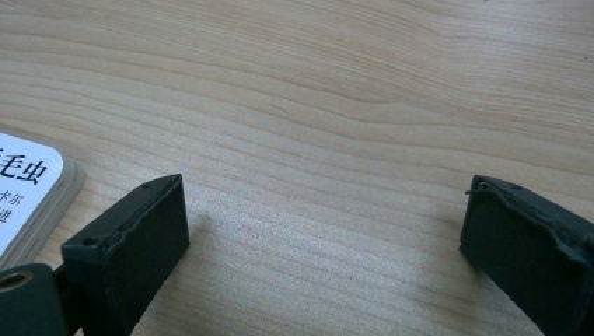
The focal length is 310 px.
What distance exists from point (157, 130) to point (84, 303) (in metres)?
0.075

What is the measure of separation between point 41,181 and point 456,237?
0.438 ft

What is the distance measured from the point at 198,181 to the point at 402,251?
0.238 feet

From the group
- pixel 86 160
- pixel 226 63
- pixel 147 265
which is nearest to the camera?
pixel 147 265

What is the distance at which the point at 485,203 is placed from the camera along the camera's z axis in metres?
0.075

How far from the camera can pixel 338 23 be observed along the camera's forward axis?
0.477 ft

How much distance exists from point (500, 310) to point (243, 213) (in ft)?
0.271

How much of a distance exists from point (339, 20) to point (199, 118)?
83 millimetres

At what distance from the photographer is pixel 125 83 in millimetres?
129

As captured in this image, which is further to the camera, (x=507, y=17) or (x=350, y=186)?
(x=507, y=17)

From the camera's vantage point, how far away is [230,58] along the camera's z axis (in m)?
0.135

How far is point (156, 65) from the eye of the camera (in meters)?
0.134

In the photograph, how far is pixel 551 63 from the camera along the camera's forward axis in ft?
0.434

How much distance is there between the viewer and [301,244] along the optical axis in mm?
97

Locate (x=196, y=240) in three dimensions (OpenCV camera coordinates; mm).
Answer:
(-32, 23, 98)

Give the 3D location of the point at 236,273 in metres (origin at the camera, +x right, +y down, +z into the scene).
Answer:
(-0.018, 0.033, 0.093)

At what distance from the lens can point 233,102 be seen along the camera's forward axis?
0.123 metres

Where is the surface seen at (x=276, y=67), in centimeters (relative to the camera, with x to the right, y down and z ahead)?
(-0.9, -4.3, 13.2)

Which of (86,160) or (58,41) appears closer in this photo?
(86,160)

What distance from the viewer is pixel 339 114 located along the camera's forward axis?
120 millimetres

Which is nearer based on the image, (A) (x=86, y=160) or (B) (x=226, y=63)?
(A) (x=86, y=160)

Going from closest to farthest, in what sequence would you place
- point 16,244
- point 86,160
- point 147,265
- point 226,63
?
point 147,265 → point 16,244 → point 86,160 → point 226,63

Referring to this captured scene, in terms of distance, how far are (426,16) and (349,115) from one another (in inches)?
2.90
